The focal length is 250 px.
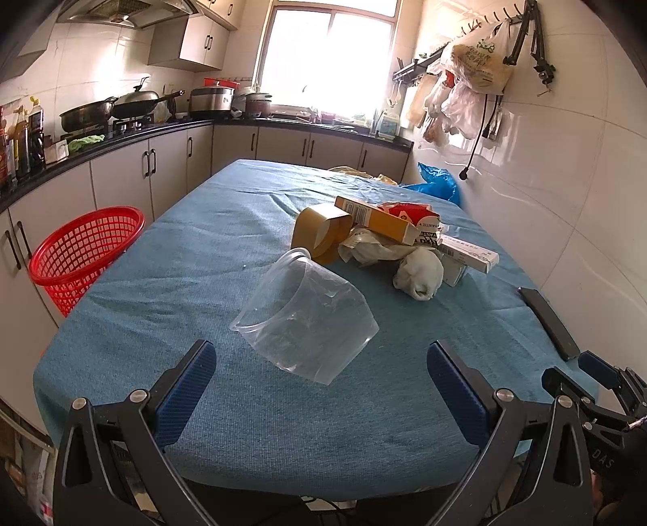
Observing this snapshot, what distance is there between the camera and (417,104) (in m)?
1.24

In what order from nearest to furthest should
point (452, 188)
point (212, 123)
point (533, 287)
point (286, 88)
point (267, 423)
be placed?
point (267, 423) < point (533, 287) < point (452, 188) < point (212, 123) < point (286, 88)

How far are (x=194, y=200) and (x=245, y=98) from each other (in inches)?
74.82

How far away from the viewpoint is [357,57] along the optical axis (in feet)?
5.29

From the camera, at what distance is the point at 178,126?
1.07 m

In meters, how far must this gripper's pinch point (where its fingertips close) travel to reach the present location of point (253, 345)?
0.07

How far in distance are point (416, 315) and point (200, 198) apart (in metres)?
0.38

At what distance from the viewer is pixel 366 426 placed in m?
0.14

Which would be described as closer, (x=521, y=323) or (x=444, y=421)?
(x=444, y=421)

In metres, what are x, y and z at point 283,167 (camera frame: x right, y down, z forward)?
(-0.105, -0.279, 0.638)

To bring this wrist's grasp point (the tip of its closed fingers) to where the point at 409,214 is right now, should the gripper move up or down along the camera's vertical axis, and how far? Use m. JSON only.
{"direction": "up", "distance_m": 0.100}

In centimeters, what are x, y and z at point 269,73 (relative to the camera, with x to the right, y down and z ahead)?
(-48.1, -181.1, 174.1)

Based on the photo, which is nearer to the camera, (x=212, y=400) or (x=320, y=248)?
(x=212, y=400)

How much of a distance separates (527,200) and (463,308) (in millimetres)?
557

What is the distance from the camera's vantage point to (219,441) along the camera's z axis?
11.2cm

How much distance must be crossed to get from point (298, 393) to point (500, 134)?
986mm

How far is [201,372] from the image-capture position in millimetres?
91

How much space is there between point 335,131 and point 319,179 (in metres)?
1.19

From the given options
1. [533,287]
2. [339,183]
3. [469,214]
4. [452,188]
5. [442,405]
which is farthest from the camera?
[452,188]

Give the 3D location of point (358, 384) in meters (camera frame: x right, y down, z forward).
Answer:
(0.027, 0.085, 0.165)

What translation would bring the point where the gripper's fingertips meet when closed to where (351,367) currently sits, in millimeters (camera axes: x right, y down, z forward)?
(23, 41, 48)

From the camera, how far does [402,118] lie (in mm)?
1699

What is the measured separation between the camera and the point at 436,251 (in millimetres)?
275

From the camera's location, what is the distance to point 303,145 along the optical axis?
1.58 metres

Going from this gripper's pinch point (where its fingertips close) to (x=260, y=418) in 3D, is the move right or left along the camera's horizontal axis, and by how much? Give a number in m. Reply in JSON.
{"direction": "left", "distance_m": 0.038}

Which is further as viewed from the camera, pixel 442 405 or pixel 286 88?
pixel 286 88

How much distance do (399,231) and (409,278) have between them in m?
0.05
